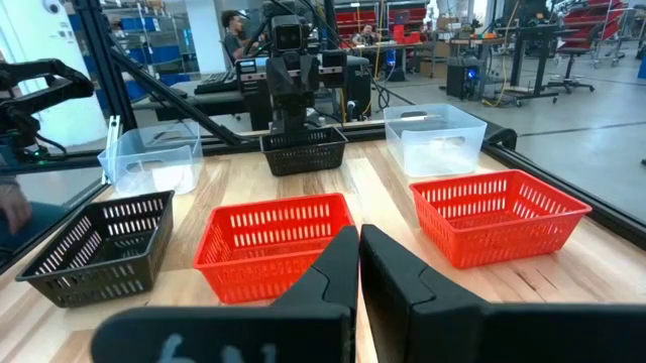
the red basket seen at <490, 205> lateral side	right
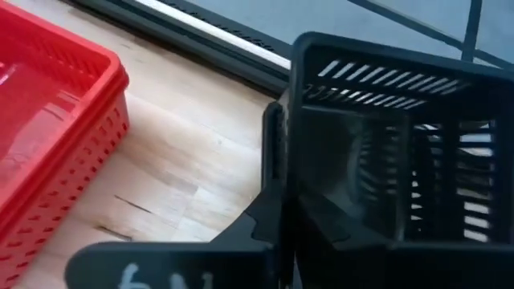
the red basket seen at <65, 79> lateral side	left
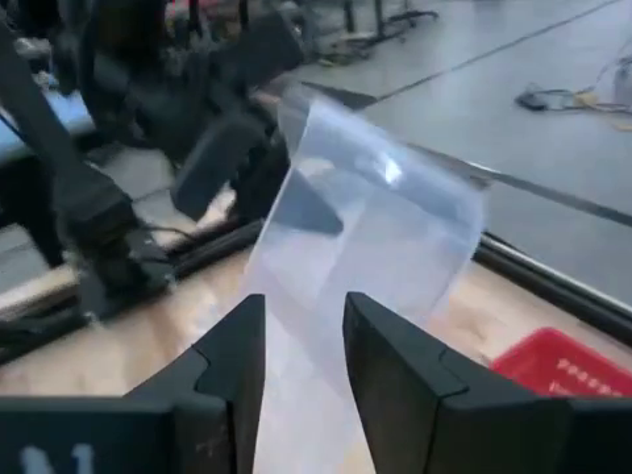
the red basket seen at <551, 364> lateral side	right
